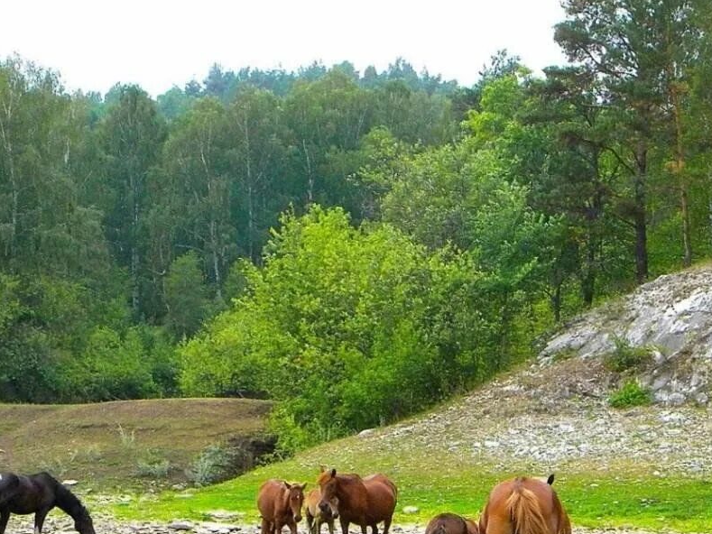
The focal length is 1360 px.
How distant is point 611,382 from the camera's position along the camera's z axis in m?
47.3

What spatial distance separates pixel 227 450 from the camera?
4891 cm

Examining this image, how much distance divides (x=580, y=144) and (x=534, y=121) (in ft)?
7.94

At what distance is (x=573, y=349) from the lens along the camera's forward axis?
5141cm

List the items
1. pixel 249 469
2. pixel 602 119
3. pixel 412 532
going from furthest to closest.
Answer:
pixel 602 119, pixel 249 469, pixel 412 532

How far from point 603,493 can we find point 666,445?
17.2ft

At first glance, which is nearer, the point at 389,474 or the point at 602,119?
the point at 389,474

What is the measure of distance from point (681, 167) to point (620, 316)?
8723 millimetres

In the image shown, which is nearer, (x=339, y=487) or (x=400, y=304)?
(x=339, y=487)

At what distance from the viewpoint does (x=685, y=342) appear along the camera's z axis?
47.4 m

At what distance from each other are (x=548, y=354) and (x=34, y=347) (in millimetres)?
36653

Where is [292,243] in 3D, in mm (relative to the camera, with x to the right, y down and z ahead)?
(-2776, -1044, 60839)

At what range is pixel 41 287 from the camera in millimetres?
80940

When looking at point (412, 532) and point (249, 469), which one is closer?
point (412, 532)

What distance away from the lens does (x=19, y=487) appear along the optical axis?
31927mm

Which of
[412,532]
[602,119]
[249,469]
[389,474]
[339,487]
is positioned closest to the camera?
[339,487]

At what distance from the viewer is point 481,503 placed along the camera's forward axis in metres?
33.3

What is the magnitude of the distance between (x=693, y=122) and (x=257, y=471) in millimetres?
24660

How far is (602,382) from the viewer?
156 ft

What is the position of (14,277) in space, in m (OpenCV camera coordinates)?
(-19.89, 0.66, 81.48)

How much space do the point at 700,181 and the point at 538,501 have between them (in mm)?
43269

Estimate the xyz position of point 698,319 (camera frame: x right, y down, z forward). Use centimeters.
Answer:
(1235, 188, 4823)

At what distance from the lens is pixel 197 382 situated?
7282cm
